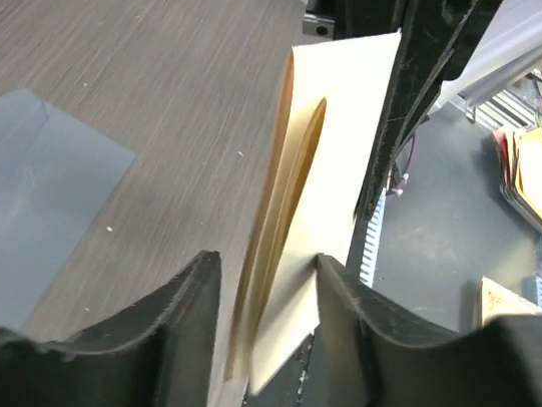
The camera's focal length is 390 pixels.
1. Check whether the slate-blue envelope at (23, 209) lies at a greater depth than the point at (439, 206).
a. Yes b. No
b
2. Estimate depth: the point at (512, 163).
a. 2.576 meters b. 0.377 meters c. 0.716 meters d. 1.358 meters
c
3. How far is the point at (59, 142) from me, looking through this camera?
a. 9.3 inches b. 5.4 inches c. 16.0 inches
c
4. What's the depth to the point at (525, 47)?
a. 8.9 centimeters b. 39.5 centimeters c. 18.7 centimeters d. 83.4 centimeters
b
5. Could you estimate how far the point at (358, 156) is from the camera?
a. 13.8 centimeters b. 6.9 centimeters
a
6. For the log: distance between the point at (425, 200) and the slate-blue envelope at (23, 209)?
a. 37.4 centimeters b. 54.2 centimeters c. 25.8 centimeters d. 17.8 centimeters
b
